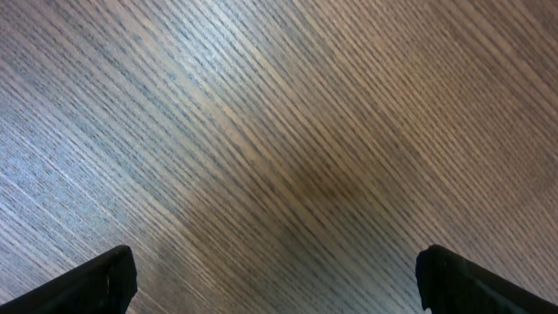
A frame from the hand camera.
(1) What's the length of the vector from pixel x=284, y=121 to pixel x=61, y=124 in metres? Round it. Digits only.
Solution: 0.09
(2) In this picture, how far from the camera is pixel x=477, y=108 in metres? Round it. Digits only.
Solution: 0.12
(3) Say whether pixel x=63, y=48 is located less than 0.2 m from the camera that shot this. Reply YES or NO.
Solution: YES
(4) Does the gap between the lens and pixel x=284, y=121 exceed 0.079 m? Reply YES or NO.
Solution: YES
